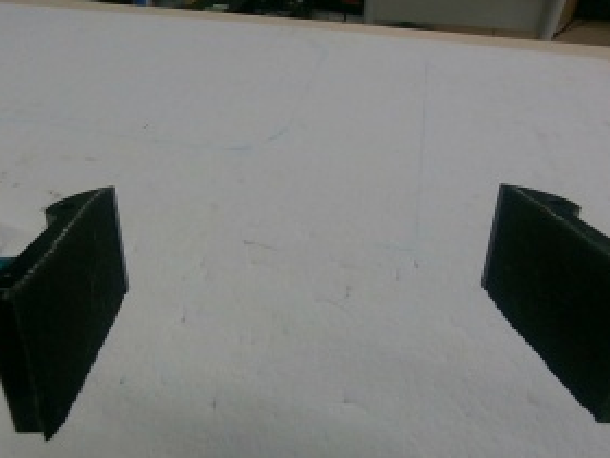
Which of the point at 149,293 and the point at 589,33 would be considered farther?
the point at 589,33

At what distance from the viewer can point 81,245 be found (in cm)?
8.5

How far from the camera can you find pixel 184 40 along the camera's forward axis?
14.40 inches

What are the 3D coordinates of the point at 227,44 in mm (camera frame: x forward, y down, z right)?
(359, -140, -59)

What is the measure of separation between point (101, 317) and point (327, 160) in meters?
0.160

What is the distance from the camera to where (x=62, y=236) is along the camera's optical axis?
0.079 metres

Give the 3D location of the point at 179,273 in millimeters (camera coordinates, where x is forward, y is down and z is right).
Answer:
(171, 16, -46)

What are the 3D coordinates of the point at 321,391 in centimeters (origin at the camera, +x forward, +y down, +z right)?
(13.7, 4.7, 0.5)

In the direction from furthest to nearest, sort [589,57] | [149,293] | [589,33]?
1. [589,33]
2. [589,57]
3. [149,293]

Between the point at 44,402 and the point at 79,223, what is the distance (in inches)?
1.25

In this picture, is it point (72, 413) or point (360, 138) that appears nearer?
point (72, 413)

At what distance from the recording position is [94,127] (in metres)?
0.253

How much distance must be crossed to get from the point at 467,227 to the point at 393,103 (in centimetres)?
11.5

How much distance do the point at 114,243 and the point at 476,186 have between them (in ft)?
0.561

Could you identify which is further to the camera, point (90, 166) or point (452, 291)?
point (90, 166)

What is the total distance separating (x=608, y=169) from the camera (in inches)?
9.34

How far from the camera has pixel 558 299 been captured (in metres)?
0.089

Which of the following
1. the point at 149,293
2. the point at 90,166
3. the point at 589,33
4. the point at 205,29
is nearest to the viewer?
the point at 149,293

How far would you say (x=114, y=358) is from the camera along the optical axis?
14.1cm

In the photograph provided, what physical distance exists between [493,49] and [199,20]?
239 millimetres

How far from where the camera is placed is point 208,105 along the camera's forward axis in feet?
0.909

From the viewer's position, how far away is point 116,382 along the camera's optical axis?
13.5cm

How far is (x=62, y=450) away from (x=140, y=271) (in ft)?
0.221
